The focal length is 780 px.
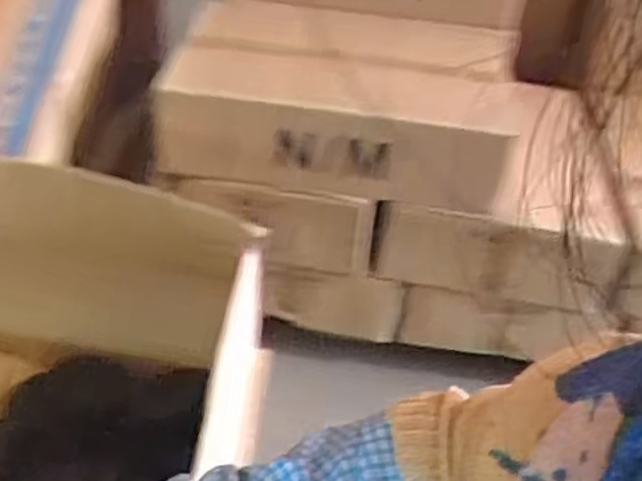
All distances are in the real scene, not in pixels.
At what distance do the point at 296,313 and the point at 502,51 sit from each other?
821 mm

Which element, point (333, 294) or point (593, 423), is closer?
point (593, 423)

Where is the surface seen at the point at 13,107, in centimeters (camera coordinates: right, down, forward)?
(-51.0, -22.0, 128.1)

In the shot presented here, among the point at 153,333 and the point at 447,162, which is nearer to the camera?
the point at 153,333

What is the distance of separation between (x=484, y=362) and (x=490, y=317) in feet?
0.55

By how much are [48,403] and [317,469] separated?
0.78m

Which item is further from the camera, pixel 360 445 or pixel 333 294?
pixel 333 294

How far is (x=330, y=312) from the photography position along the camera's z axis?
1696 millimetres

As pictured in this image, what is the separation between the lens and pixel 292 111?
1.42 metres

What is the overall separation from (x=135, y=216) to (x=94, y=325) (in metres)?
0.26

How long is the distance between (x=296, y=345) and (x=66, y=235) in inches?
30.66

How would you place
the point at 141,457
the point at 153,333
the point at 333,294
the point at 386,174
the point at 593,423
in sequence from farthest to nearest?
1. the point at 333,294
2. the point at 386,174
3. the point at 153,333
4. the point at 141,457
5. the point at 593,423

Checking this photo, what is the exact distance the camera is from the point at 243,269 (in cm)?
99.5

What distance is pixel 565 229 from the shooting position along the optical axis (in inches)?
62.22

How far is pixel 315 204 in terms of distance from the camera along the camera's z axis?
152.9 centimetres

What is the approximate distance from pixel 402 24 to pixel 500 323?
729mm

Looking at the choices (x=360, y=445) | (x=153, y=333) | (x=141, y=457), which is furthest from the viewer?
(x=153, y=333)

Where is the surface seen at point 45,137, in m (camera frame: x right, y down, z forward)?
(-0.500, -0.188, 1.402)

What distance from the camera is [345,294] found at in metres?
1.66

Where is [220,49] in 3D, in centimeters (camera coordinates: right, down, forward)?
(-20.6, -39.2, 159.3)

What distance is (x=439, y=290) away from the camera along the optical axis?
1667mm

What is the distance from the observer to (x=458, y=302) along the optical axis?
1695 millimetres

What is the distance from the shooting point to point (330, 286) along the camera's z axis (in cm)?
164.6
